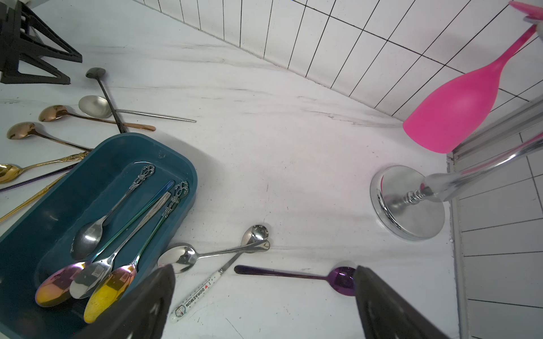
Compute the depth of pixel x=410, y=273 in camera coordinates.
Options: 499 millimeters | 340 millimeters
340 millimeters
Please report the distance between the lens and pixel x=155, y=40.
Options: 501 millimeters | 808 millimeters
501 millimeters
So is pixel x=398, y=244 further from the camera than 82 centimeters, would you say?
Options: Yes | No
No
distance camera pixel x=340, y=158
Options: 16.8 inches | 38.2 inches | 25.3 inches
16.8 inches
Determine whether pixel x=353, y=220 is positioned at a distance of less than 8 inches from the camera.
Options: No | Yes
No
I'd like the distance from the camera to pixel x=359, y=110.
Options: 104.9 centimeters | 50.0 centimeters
50.0 centimeters
